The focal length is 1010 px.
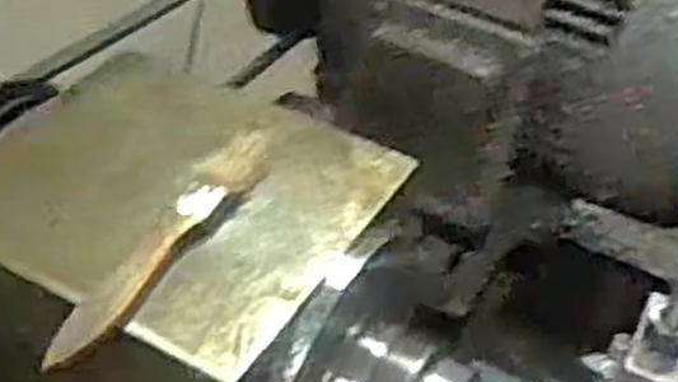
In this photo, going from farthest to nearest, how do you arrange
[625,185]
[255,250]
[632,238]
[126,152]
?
1. [632,238]
2. [625,185]
3. [126,152]
4. [255,250]

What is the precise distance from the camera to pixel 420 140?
0.68 metres

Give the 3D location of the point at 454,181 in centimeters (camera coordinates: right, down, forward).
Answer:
(7.8, -0.7, 68.0)

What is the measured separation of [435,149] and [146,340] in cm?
34.3

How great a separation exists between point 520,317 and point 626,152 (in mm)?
422

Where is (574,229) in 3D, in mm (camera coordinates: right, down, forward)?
(205, 34, 890)

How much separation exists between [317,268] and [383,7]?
0.30 meters

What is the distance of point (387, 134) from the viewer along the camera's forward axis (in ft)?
2.21

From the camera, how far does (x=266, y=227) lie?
1.400 ft

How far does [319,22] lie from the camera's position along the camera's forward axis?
796 millimetres

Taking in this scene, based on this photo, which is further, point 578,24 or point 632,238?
point 632,238

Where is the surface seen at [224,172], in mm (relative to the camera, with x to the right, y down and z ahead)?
(-50, -8, 436)

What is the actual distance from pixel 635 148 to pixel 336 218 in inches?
12.37

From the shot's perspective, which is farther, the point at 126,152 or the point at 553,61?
the point at 553,61

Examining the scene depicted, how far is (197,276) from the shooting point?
0.40 m

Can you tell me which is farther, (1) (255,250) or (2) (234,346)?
(1) (255,250)

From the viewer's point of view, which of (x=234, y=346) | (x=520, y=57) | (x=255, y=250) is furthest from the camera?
(x=520, y=57)

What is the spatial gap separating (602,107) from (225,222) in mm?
338

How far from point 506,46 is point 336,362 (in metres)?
0.27

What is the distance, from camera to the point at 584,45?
2.156 feet

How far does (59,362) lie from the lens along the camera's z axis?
1.170 feet

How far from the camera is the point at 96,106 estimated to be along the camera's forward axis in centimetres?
49.2

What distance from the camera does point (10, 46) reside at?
112.1cm
